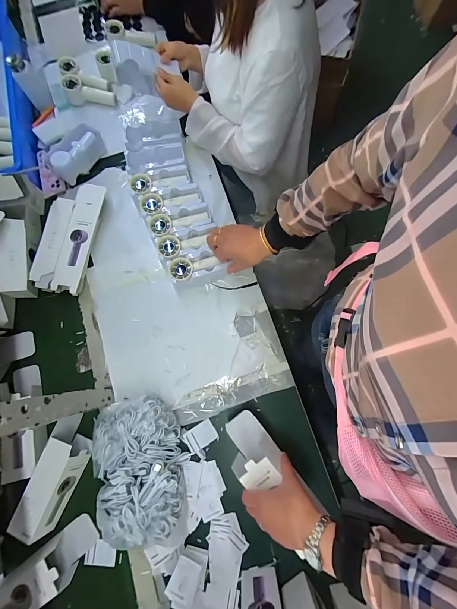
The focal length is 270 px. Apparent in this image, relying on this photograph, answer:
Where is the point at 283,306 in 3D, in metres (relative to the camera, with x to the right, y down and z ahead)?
(0.246, 0.011, 1.230)

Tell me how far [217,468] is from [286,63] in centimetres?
82.5

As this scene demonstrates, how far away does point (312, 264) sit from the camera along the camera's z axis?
3.366 ft

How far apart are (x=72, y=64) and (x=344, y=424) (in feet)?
3.872

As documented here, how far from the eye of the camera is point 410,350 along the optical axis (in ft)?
0.598

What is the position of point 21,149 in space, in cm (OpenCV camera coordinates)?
(-58.4, -43.8, 77.6)

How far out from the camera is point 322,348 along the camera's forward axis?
1.484 ft

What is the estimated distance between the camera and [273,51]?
0.496 metres

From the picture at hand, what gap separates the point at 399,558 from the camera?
312 mm

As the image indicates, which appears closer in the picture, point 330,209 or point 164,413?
point 330,209

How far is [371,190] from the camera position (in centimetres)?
34.2

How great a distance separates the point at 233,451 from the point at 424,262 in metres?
0.570

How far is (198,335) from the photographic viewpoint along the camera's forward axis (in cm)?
66.3

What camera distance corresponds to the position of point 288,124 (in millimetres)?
627

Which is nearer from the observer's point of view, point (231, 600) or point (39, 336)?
point (231, 600)

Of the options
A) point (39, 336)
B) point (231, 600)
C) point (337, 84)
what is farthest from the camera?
point (337, 84)

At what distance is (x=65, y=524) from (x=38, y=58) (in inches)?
53.90

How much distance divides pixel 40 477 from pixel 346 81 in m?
1.831

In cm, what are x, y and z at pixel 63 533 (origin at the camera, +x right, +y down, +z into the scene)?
(-34.9, 48.3, 58.0)

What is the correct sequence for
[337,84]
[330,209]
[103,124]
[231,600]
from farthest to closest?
[337,84] → [103,124] → [231,600] → [330,209]

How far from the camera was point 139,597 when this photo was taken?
1.815 feet

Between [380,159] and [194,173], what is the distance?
607 millimetres

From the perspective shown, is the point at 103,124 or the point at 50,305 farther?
the point at 103,124
